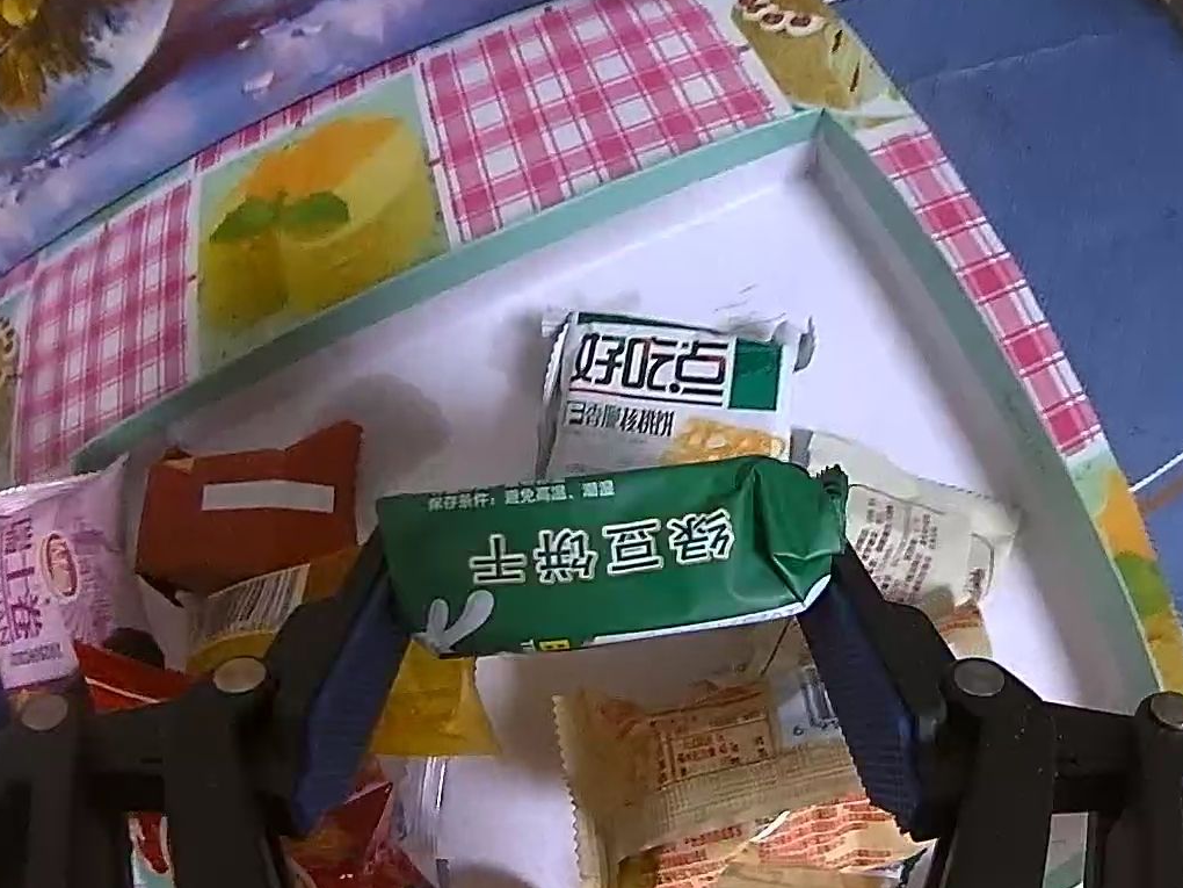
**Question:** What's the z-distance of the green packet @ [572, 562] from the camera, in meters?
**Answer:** 0.100 m.

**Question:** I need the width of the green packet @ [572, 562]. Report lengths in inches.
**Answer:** 1.0 in.

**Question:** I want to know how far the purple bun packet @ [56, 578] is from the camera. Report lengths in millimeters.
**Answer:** 136 mm.

